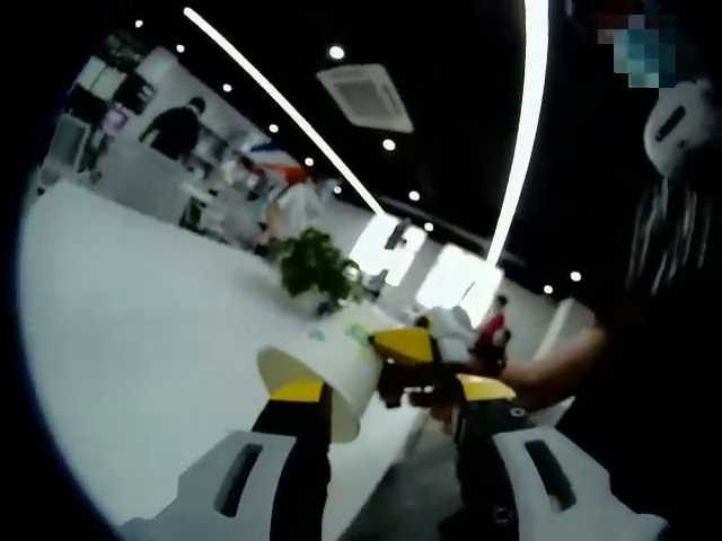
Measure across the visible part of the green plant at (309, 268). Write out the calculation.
Real size ≈ 27.2 cm
Endpoints: (281, 272), (353, 262)
Size in the image = √((353 - 281)² + (272 - 262)²) = 73 px
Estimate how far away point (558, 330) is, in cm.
391.8
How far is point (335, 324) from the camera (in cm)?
14.6
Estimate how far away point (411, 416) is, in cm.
54.7
